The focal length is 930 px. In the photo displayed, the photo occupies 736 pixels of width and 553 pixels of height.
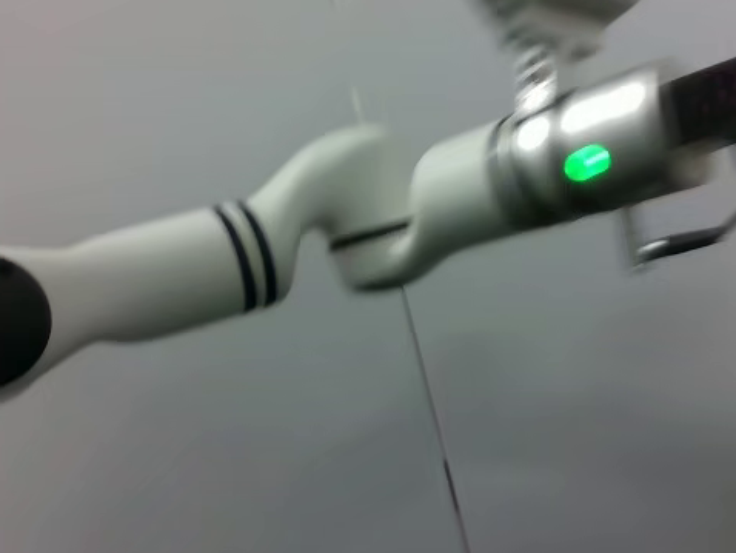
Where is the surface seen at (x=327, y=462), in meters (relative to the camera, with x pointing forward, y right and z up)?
(0.762, -0.034, -0.153)

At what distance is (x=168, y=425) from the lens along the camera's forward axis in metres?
0.75

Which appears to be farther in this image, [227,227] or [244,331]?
[244,331]

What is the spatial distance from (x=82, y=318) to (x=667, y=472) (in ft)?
1.75

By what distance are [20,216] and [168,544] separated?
0.28 m

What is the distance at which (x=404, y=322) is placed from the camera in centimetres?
77.1

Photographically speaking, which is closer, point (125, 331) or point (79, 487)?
point (125, 331)

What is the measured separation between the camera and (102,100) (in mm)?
731

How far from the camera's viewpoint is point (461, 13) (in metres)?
0.76

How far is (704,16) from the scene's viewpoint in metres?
0.77

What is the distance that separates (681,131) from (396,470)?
1.440ft

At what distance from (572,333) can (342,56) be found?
11.67 inches

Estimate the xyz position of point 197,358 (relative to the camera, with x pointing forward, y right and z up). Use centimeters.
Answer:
(75.2, -13.6, -6.6)

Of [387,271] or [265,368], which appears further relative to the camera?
[265,368]

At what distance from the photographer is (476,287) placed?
77.5 cm

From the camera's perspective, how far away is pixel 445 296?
30.43 inches

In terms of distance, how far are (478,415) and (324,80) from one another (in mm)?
301

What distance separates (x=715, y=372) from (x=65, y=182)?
1.813 feet

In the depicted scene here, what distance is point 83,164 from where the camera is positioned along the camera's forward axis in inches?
28.80

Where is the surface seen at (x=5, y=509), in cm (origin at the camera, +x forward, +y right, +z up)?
(73.6, -28.0, -18.1)

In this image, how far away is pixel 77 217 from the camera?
2.402 feet
